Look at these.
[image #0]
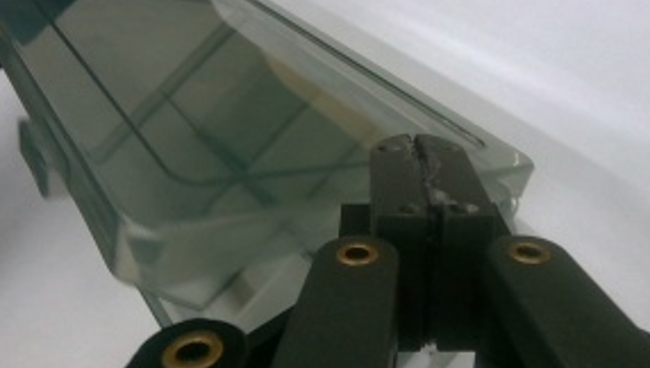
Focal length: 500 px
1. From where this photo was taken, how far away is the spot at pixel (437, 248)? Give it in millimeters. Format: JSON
{"result_mm": 84}
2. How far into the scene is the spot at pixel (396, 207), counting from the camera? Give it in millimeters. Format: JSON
{"result_mm": 88}
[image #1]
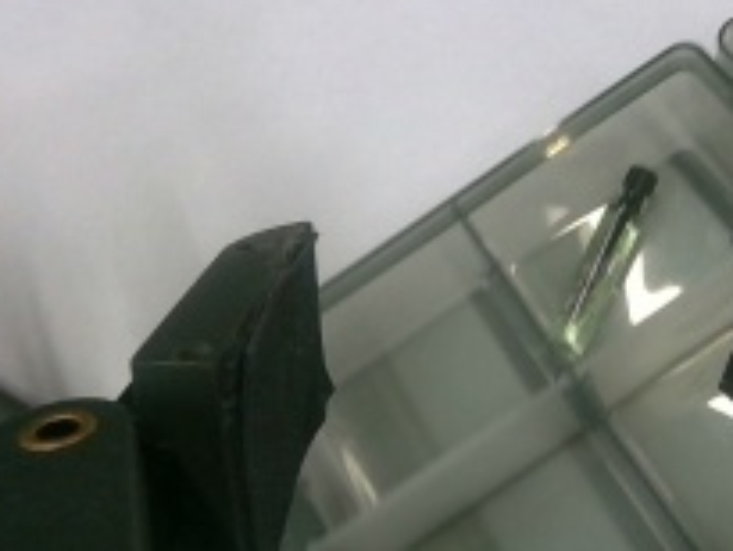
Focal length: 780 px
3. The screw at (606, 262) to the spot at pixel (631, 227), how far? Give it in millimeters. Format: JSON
{"result_mm": 12}
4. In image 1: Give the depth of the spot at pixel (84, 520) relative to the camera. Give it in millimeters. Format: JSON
{"result_mm": 65}
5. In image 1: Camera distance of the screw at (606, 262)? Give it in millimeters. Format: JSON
{"result_mm": 197}
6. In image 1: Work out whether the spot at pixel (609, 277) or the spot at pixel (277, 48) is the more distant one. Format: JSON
{"result": "spot at pixel (277, 48)"}
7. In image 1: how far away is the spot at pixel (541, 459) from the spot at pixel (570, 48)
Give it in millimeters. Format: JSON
{"result_mm": 121}
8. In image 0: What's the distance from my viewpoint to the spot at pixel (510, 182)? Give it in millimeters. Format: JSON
{"result_mm": 201}
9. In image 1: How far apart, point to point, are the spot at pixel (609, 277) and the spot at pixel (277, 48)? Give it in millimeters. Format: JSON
{"result_mm": 140}
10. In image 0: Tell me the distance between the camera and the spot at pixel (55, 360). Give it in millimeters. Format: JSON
{"result_mm": 280}
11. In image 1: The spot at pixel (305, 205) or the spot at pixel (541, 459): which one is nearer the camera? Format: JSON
{"result": "spot at pixel (541, 459)"}
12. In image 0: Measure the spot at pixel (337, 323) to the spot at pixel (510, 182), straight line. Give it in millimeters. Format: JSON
{"result_mm": 160}
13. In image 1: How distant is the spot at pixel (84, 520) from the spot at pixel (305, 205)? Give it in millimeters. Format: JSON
{"result_mm": 179}
